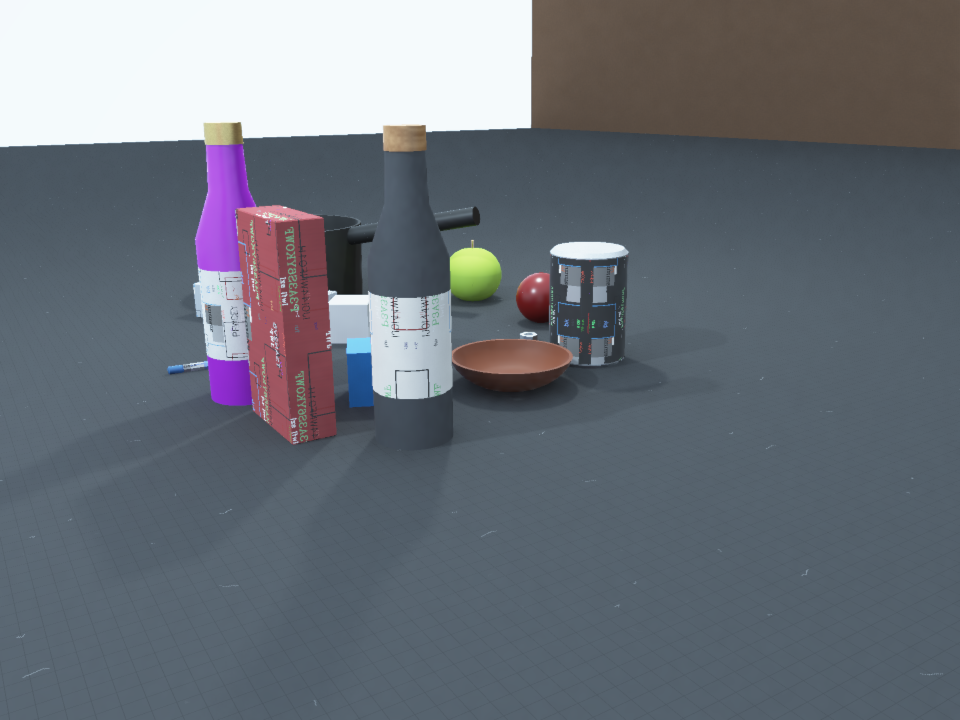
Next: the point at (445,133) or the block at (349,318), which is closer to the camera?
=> The block at (349,318)
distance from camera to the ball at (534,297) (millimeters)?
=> 974 millimeters
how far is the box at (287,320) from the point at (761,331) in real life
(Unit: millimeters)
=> 551 millimeters
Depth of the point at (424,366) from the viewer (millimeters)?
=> 636 millimeters
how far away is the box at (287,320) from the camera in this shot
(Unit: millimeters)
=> 637 millimeters
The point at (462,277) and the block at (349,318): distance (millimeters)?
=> 202 millimeters
